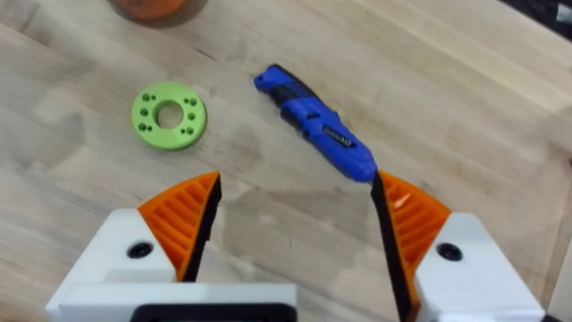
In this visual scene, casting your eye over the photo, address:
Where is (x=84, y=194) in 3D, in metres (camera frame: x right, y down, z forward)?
(-0.255, 0.047, 0.405)

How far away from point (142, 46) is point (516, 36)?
570 mm

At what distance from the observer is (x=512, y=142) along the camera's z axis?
1.657 feet

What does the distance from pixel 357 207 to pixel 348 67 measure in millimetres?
201

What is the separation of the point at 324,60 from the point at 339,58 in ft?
0.072

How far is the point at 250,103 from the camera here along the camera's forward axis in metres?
0.448

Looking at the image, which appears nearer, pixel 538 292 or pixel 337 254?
pixel 337 254

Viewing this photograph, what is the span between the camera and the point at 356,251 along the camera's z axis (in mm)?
449

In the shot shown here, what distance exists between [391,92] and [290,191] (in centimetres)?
20.9

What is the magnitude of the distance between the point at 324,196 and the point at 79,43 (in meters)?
0.380

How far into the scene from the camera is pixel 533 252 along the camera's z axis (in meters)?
0.491

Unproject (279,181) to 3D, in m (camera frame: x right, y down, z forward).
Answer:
(-0.014, 0.034, 0.443)

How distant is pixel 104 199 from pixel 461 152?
19.65 inches

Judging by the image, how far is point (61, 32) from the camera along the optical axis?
420mm

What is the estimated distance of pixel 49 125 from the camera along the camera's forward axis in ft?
1.334

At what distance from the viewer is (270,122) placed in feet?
1.475

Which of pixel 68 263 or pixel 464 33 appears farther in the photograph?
pixel 464 33

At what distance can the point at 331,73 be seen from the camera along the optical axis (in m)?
0.471

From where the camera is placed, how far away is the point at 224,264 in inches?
16.59

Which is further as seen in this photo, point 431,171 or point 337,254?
point 431,171

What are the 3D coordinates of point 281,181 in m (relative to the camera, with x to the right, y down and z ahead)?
(-0.012, 0.034, 0.443)
